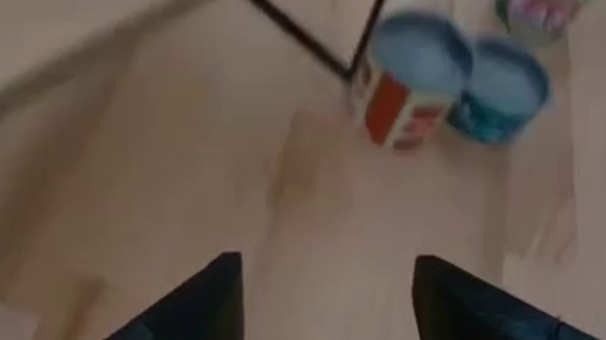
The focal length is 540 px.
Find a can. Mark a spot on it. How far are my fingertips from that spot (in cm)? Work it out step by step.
Where the fingertips would meet: pixel (340, 285), depth ≈ 11.0 cm
Can: pixel (413, 71), depth ≈ 30.3 cm
Ahead = object depth - fingertip depth = 30.3 - 11.0 = 19.3 cm
Right of the fingertips ≈ 6.0 cm
Down from the fingertips ≈ -8.7 cm
Straight-line distance = √(ahead² + right² + down²) = √(19.3² + 6.0² + (-8.7)²) = 22.0 cm
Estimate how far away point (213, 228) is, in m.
0.293
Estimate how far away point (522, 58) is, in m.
0.352
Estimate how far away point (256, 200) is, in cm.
30.5
